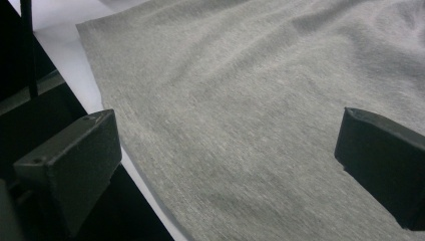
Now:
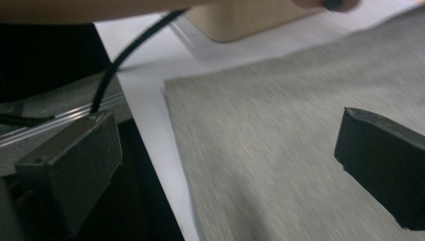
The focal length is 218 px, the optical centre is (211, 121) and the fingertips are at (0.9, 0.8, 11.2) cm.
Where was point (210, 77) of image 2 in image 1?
[120, 16]
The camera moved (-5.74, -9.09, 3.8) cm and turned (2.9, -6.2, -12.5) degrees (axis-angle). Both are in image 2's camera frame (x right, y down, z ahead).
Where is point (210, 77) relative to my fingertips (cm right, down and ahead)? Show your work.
Same point in image 1: (120, 16)
Lens distortion: small
Corrected for the turn = (120, 16) rotated by (-2.9, 6.2, 12.5) degrees = (170, 19)
Parallax in y = 19 − 77 = -58 px
Pixels from centre = 19 − 121 = -102 px
Depth = (focal length × move down − pixels from centre × move ahead) / parallax = (218 × (-9.09) − (-102) × 3.8) / (-58) = (-1981.62 − (-387.6)) / (-58) = -1594.02 / (-58) = 27.5 cm
Right of the camera = (x − centre x) × depth / focal length = (210 − 211) × 27.5 / 218 = -0.1 cm
Down from the camera = (y − centre y) × depth / focal length = (77 − 121) × 27.5 / 218 = -5.6 cm
Offset = (right, down, depth) − fingertips = (-0.1, -5.6, 27.5) − (0.9, 0.8, 11.2) = (-1.0, -6.4, 16.3) cm
If I closed now, would that point be between the fingertips? no
